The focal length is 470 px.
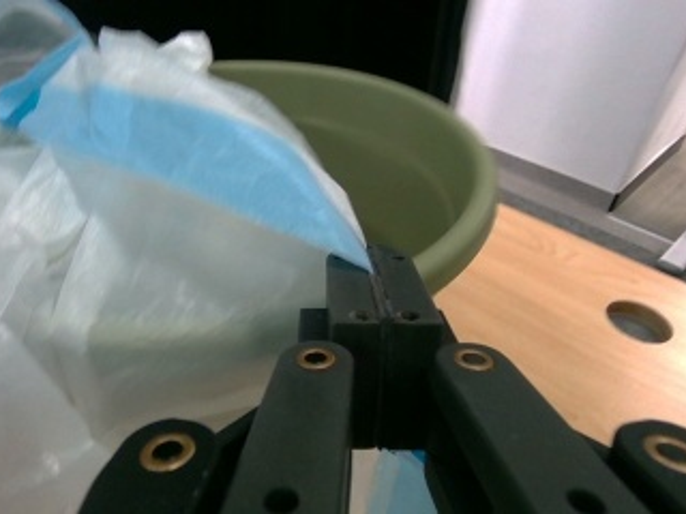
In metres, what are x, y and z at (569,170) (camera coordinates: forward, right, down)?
(1.740, 0.829, -0.319)

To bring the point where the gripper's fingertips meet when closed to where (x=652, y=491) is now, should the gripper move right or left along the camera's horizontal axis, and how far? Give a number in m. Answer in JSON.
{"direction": "right", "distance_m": 0.029}

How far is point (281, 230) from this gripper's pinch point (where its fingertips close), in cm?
2.3

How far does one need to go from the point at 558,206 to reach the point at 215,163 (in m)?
1.800

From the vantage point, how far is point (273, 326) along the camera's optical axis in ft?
0.366

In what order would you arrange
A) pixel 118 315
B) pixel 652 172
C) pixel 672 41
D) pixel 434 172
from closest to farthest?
pixel 118 315
pixel 434 172
pixel 672 41
pixel 652 172

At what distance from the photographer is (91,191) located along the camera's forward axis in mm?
117

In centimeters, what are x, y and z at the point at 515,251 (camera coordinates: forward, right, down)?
(46.5, 16.9, -0.5)

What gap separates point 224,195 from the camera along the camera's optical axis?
11.5 centimetres

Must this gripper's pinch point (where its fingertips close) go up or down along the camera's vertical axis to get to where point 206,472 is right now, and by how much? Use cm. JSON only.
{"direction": "down", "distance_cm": 1.8}

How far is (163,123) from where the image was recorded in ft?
0.396

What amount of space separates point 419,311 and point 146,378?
0.065 m

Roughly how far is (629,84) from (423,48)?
667mm

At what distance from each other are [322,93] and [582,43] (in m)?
1.595

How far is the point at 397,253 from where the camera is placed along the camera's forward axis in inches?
4.41

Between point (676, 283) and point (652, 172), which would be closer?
point (676, 283)

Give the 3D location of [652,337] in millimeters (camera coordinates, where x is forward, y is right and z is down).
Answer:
(385, 250, 65)

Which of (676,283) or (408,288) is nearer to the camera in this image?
(408,288)

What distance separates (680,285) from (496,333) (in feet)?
0.647

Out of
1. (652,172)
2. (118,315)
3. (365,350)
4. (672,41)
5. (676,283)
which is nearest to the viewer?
(365,350)

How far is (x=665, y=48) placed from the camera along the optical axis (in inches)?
55.72

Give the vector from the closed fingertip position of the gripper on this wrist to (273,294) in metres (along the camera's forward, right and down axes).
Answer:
(0.001, -0.021, 0.003)

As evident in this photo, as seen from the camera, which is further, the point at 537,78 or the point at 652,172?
the point at 652,172

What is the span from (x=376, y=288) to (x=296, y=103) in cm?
20.4

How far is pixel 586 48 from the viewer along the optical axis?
1.522 m

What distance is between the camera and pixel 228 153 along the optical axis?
4.63 inches

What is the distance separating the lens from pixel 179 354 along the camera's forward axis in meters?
0.105
